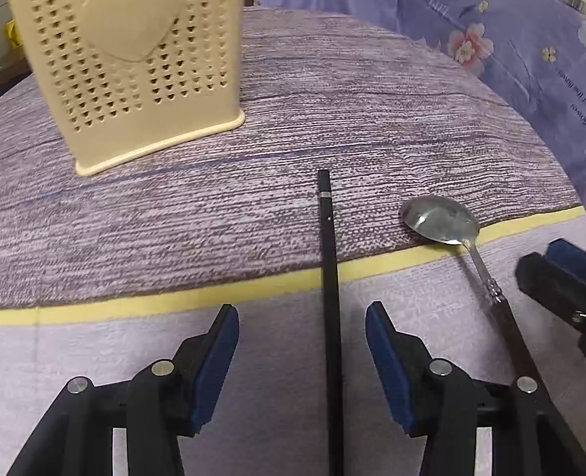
- What depth does the camera see the black chopstick located at (330, 274) at?
A) 11.7 in B) 2.9 in C) 5.8 in D) 23.5 in
- C)
- How distant is the cream perforated utensil holder located at (127, 65) from the spoon located at (443, 223)?
A) 8.2 in B) 46.5 in C) 14.6 in D) 26.1 in
- A)
- Taking depth into account, what's the distance between the spot at (471, 205) and the black chopstick located at (330, 274)?
A) 2.2 in B) 4.5 in C) 3.2 in
- B)
- Is the spot at (210, 469) farther from the camera than the cream perforated utensil holder located at (127, 65), or is it the other way around?
A) the cream perforated utensil holder located at (127, 65) B) the spot at (210, 469)
- A)
- distance from camera to the spoon located at (443, 223)?
A) 10.3 in B) 6.5 in C) 2.6 in D) 4.1 in
- B)
